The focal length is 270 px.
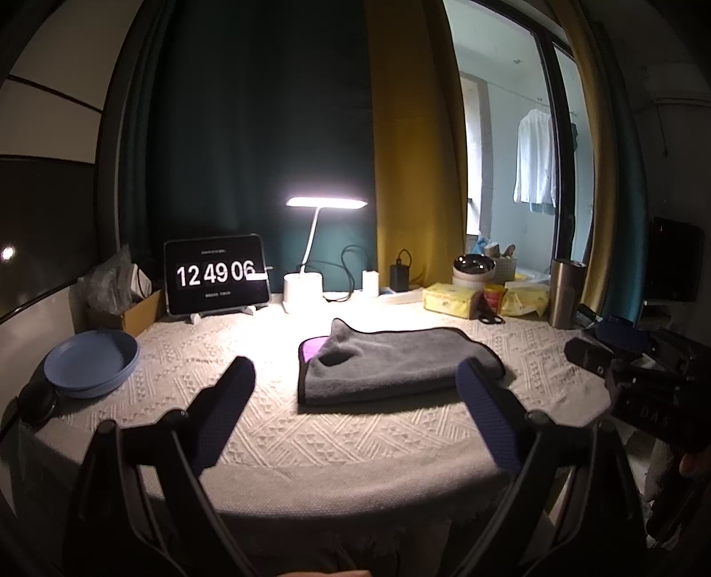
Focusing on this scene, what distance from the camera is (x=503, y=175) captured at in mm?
2161

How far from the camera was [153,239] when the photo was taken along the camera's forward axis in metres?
0.561

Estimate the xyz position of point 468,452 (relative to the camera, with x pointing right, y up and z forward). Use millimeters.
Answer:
(120, -173, 228)

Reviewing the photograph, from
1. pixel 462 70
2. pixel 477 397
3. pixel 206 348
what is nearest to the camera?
pixel 477 397

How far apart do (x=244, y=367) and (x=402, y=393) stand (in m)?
0.268

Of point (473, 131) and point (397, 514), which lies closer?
point (397, 514)

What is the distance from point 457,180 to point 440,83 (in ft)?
0.966

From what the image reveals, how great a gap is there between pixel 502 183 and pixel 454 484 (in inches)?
106.08

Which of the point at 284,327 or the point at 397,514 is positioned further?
the point at 284,327

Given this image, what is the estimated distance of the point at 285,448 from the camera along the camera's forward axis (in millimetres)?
240

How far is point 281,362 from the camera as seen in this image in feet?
1.329

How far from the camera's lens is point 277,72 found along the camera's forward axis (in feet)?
1.669

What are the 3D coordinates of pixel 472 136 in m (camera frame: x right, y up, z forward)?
(1.150, 1.461, 2.150)

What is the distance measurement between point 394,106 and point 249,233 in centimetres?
51.0

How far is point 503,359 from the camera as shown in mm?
403

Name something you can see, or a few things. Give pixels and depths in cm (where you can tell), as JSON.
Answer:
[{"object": "clock tablet", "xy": [217, 278], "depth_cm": 56.9}, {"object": "blue plate", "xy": [89, 362]}, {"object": "towel", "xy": [396, 362], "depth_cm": 39.8}]

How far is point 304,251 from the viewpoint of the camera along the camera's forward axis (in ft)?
2.215

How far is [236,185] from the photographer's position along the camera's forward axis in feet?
1.954
